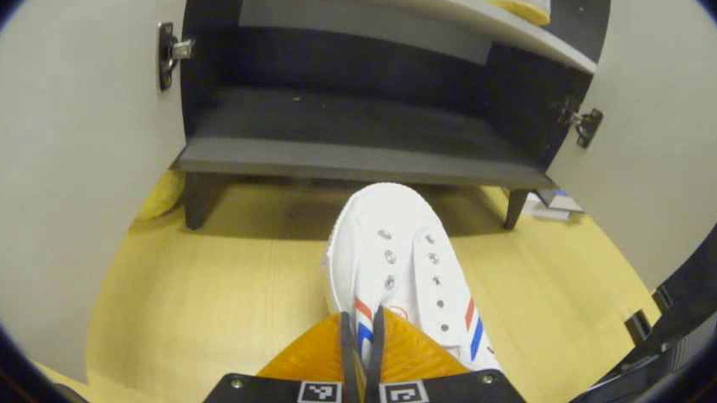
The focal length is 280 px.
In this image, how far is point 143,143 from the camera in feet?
0.338

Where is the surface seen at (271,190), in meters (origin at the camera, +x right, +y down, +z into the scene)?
(-0.087, -0.011, 0.263)

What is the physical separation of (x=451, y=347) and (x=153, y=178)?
0.177 metres

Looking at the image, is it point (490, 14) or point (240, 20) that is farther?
point (240, 20)

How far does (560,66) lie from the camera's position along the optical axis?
0.642ft

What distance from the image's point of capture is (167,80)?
0.364 feet

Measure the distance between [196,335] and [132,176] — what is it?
0.121 m

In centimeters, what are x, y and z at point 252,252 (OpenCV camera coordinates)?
(-8.4, 4.7, 20.3)

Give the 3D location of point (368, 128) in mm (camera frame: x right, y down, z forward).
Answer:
(9, -73, 232)

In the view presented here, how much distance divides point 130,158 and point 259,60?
0.913 feet

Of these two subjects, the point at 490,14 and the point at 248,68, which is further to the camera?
the point at 248,68

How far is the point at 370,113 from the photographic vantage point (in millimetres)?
268

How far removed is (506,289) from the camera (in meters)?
0.207

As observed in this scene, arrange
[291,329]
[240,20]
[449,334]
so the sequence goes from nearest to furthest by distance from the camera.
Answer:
[449,334]
[291,329]
[240,20]

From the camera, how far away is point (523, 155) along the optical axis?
0.832 feet

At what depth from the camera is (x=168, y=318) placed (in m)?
0.139

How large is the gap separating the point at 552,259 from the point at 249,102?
0.380 meters

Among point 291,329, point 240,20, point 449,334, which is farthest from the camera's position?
point 240,20

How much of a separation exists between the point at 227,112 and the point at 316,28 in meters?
0.186

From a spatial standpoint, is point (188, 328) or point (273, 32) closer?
point (188, 328)

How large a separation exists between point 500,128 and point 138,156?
1.191 ft

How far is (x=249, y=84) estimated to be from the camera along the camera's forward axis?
30.4cm

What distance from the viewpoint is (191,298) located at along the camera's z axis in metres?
0.158
